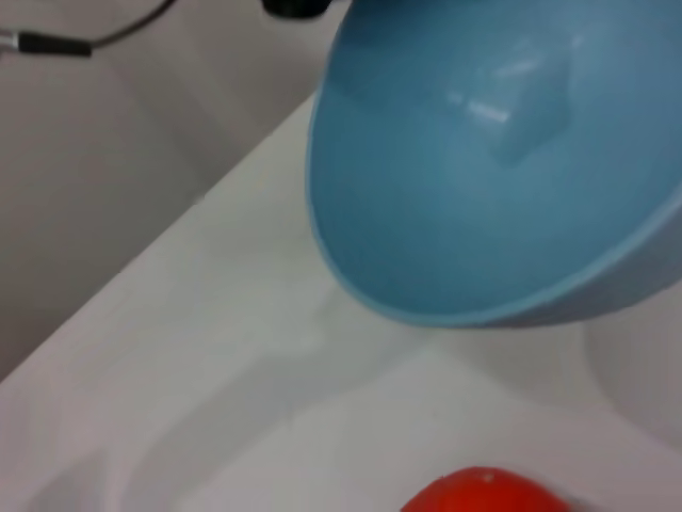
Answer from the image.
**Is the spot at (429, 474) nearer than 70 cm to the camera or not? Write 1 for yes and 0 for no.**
1

